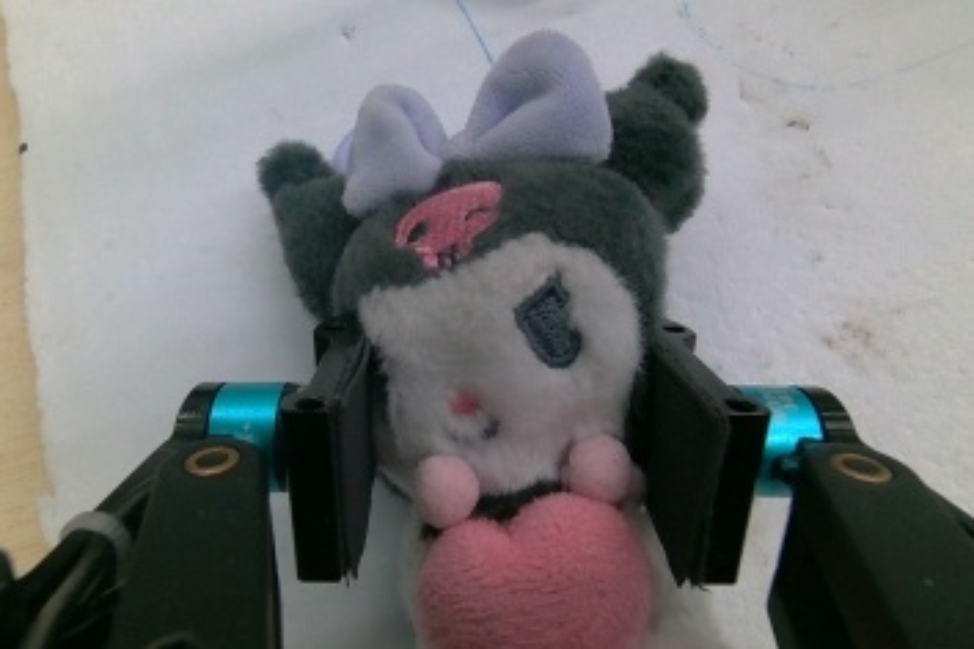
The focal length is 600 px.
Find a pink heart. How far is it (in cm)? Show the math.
Location: (535, 584)
Edges: (422, 576), (647, 576)
Apparent size = 647 - 422 = 225 px
Real size ~ 2.9 cm
Distance = focal length * real size / apparent size = 600 * 2.9 / 225 = 7.7 cm
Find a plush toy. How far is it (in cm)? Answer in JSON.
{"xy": [477, 237], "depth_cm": 8.1}
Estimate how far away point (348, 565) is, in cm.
7.7
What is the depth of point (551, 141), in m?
0.087
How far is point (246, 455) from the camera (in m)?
0.070
